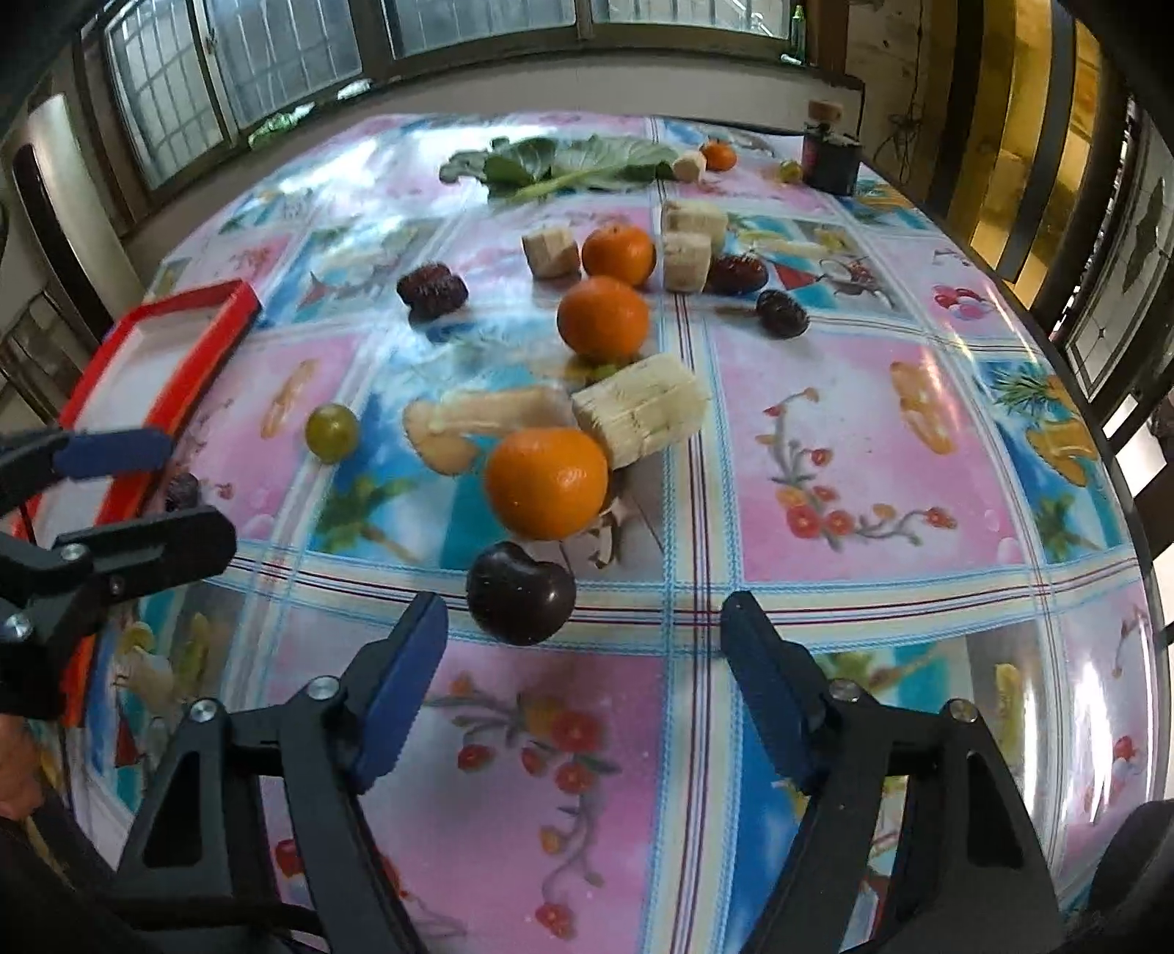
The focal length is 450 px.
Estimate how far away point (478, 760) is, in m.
0.10
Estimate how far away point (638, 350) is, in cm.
17.9
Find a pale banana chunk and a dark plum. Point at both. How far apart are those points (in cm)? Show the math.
Pale banana chunk: at (640, 419), depth ≈ 13.0 cm
Dark plum: at (520, 594), depth ≈ 10.5 cm
Gap across the image ≈ 5.5 cm
Depth gap = 13.0 - 10.5 = 2.5 cm
Straight-line distance = √(gap across the image² + depth gap²) = √(5.5² + 2.5²) = 6.0 cm
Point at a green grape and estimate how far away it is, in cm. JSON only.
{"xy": [332, 432], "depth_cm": 14.8}
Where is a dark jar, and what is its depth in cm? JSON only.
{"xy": [831, 158], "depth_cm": 26.5}
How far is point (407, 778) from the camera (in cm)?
9.7
